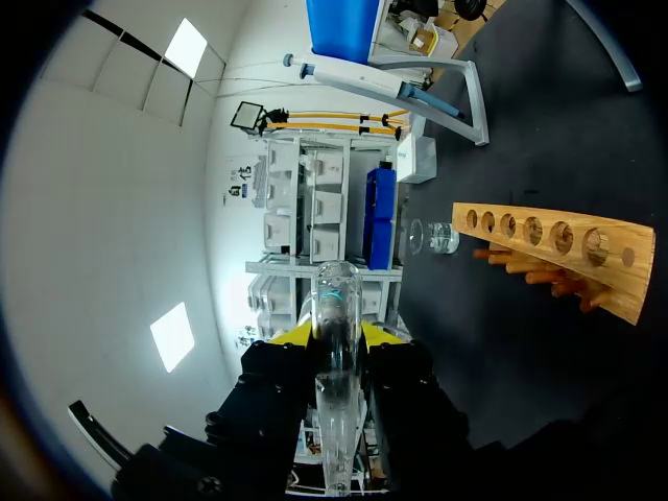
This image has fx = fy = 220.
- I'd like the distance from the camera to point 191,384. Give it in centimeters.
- I'd say 184.2 centimeters.
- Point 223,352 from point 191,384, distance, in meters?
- roughly 0.887 meters
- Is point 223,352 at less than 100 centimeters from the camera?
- Nope
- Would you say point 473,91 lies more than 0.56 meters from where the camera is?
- Nope
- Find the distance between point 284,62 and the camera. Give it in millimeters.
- Close to 196 millimeters.
